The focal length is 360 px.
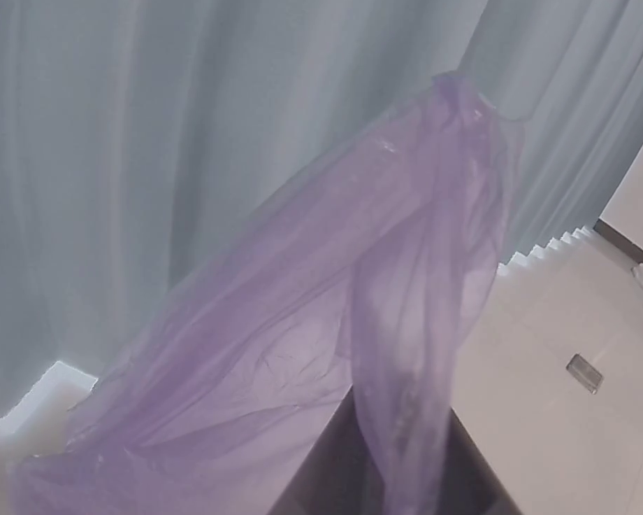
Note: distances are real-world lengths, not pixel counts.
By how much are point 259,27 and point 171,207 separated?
235 mm

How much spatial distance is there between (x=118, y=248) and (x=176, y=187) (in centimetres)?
11.1

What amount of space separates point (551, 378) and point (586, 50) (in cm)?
86.1

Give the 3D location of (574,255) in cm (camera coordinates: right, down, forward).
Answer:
(119.8, 2.9, 148.4)

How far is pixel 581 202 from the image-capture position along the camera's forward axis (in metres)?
1.35

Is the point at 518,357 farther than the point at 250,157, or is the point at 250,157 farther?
the point at 518,357

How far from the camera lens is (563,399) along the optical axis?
0.80m

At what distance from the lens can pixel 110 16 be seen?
0.20 meters

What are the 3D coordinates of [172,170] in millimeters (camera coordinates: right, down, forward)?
(-172, -94, 400)

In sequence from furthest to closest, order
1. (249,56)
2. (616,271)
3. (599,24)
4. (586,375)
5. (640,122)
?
(616,271), (640,122), (586,375), (599,24), (249,56)

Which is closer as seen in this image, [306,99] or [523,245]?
[306,99]

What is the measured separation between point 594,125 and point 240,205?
3.722ft

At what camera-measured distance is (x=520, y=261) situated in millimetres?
1323

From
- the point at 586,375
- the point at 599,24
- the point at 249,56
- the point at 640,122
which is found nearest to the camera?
the point at 249,56

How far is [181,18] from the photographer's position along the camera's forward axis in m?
0.29

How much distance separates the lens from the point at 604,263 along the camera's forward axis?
1.51 metres

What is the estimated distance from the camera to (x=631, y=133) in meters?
1.19

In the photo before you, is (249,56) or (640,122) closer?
(249,56)

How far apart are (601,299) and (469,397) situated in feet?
3.01

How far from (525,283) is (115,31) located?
135.7cm

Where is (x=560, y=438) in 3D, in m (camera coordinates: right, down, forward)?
(0.539, 0.456, 0.715)

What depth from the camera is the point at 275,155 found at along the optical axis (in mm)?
373

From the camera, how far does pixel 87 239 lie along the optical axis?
0.31 metres
